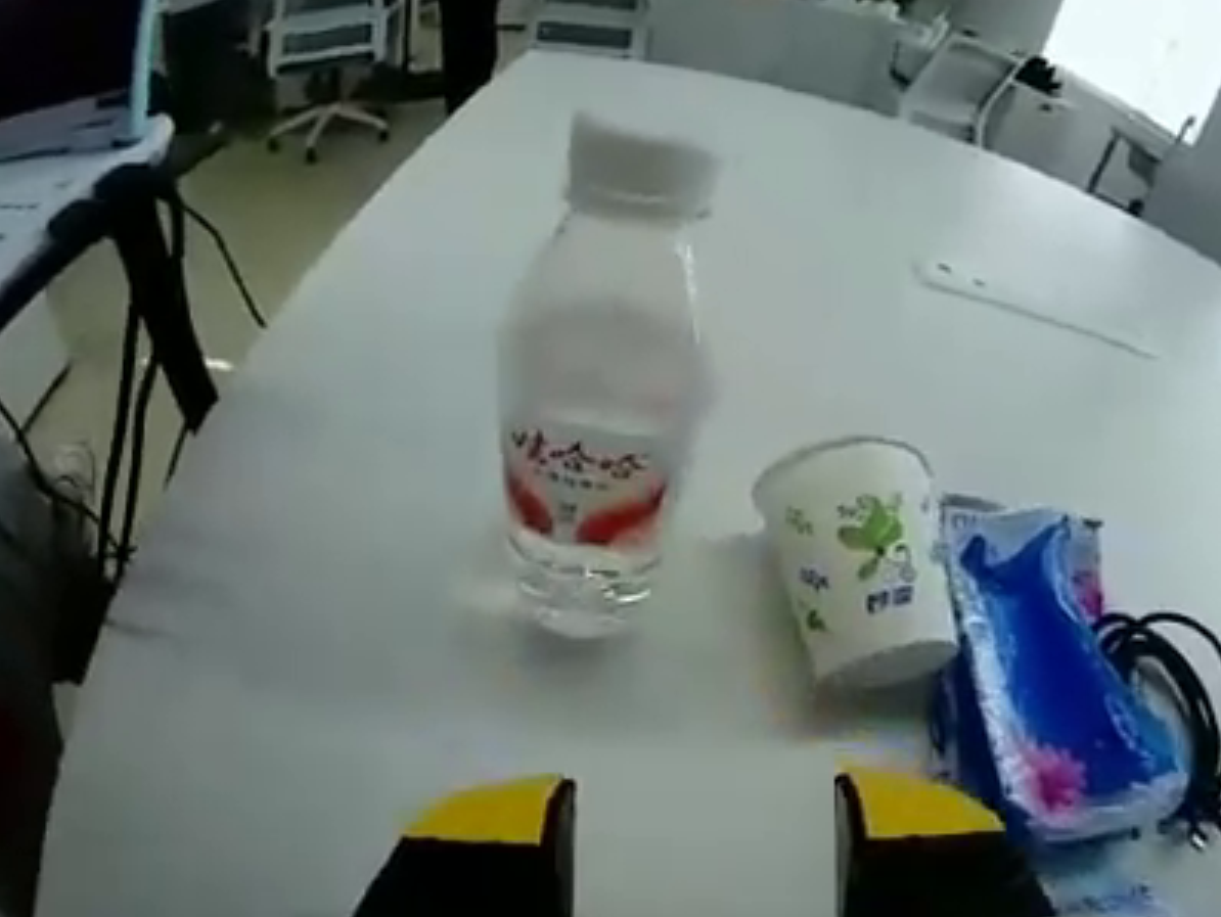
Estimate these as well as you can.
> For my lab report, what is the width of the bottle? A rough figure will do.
Side to side, the width of the bottle is about 0.05 m.
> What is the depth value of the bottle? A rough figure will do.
The camera sees the bottle at a depth of 0.14 m.
